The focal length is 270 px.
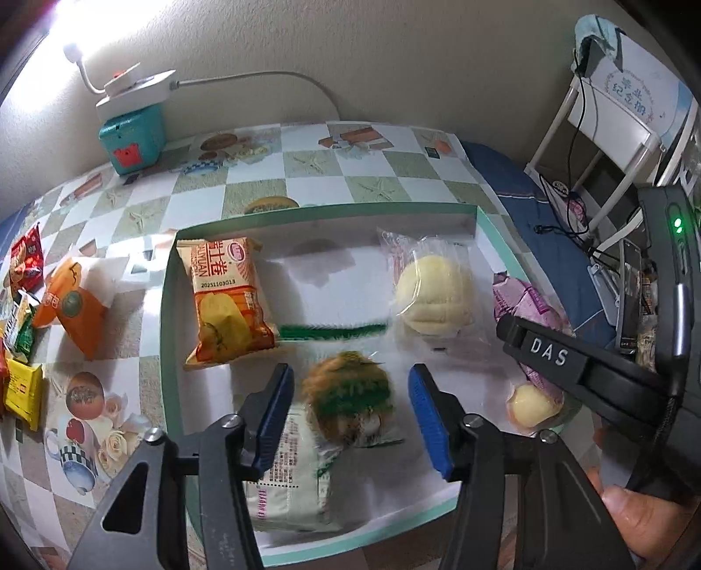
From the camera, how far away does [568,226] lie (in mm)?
359

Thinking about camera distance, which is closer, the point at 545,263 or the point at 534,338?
the point at 534,338

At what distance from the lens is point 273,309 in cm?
19.0

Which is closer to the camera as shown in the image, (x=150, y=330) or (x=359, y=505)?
(x=359, y=505)

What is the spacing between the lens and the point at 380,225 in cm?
23.8

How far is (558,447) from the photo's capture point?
53mm

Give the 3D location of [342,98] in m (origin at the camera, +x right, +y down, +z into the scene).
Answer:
(-0.009, -0.310, 0.326)

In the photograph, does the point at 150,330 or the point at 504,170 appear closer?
the point at 150,330

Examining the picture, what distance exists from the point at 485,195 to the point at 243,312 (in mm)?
343

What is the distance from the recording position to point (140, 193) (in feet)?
0.77

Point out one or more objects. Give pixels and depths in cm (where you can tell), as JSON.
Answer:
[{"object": "teal box", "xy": [132, 136]}, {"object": "green-and-clear cookie packet", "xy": [346, 390]}, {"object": "mint-rimmed tray", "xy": [169, 333], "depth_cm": 14.6}, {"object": "orange chip bag", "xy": [228, 303], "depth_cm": 14.5}, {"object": "wrapped yellow bun", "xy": [432, 294], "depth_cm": 17.4}, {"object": "white-green packet", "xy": [285, 474], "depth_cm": 12.1}]

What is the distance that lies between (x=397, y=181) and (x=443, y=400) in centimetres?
27.9

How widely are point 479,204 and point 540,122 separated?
0.39 meters

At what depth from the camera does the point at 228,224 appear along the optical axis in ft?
0.62

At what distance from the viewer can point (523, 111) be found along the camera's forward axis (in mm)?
367

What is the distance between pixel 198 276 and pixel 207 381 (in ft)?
0.23

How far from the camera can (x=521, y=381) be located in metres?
0.19

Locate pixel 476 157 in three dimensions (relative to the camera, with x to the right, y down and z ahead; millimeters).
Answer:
(228, -258, 394)
